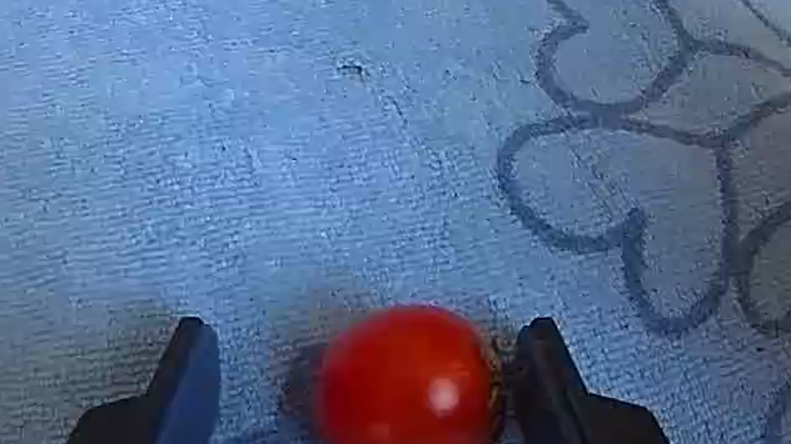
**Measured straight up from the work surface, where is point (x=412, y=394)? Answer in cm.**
Approx. 1.9 cm

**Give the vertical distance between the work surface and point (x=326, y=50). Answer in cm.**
Approx. 0.0 cm

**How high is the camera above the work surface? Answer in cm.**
Approx. 12.3 cm

